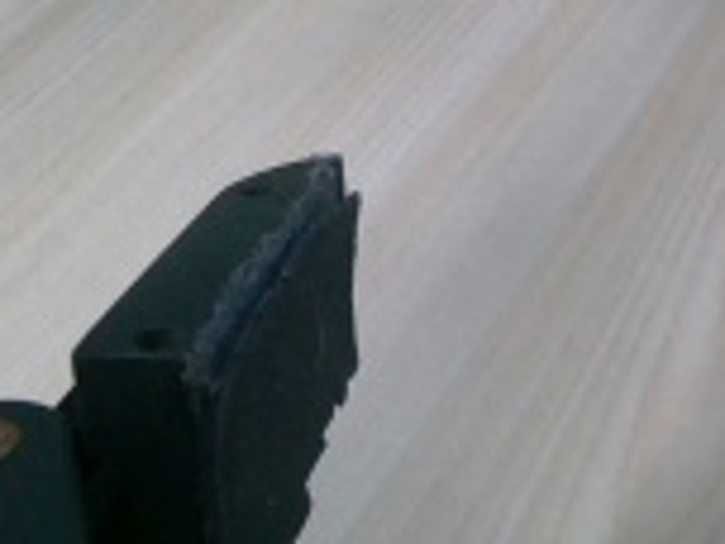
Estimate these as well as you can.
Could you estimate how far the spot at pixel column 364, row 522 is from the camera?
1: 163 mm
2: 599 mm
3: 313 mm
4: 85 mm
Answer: 1: 163 mm
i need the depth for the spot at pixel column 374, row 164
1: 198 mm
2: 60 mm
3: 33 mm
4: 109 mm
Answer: 1: 198 mm
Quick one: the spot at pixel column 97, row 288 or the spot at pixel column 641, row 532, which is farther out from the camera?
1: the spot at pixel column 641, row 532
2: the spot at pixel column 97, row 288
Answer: 2: the spot at pixel column 97, row 288
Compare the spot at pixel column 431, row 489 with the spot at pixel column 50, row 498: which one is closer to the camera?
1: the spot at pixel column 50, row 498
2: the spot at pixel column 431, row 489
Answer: 1: the spot at pixel column 50, row 498
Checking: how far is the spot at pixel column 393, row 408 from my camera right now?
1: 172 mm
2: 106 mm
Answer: 1: 172 mm
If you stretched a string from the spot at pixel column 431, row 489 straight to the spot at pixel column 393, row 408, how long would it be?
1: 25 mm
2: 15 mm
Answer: 2: 15 mm
